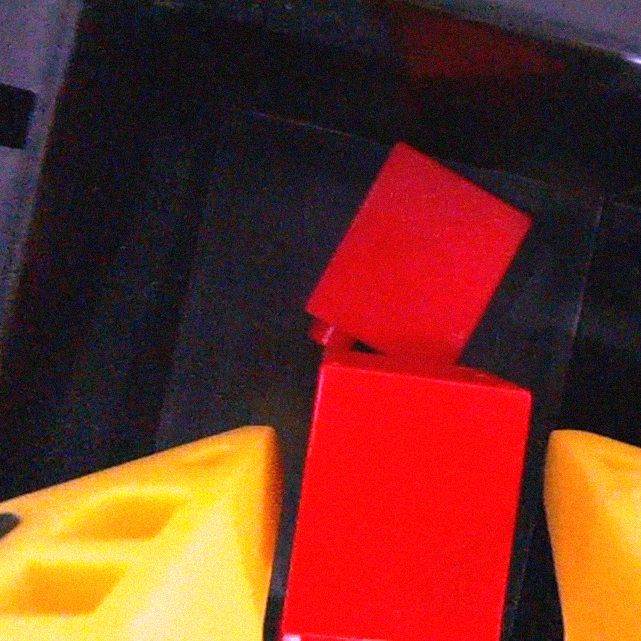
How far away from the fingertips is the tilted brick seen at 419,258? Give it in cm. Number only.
4.0
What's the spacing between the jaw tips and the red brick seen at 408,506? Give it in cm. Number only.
1.7
